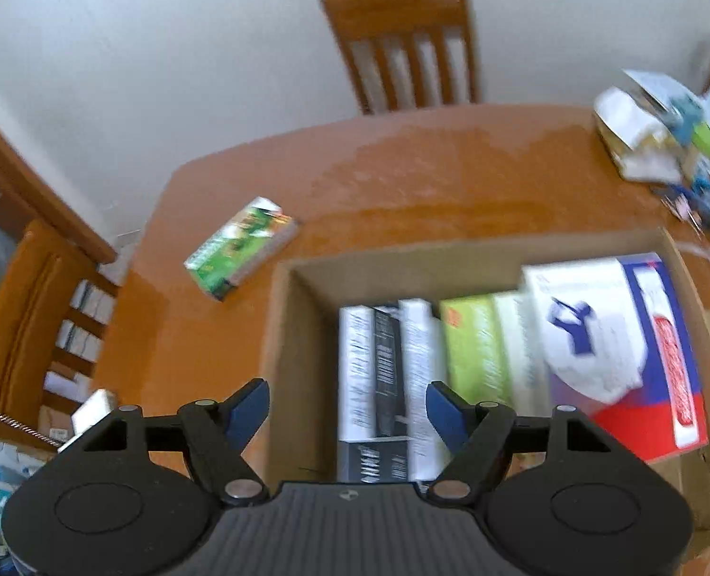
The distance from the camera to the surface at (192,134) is 114 cm.
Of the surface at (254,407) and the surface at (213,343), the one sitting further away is the surface at (213,343).
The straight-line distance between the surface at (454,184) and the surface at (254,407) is 35 cm.
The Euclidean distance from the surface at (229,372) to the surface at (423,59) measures 96 cm.
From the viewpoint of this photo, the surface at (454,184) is 39 cm away.
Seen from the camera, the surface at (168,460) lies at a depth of 27 cm.
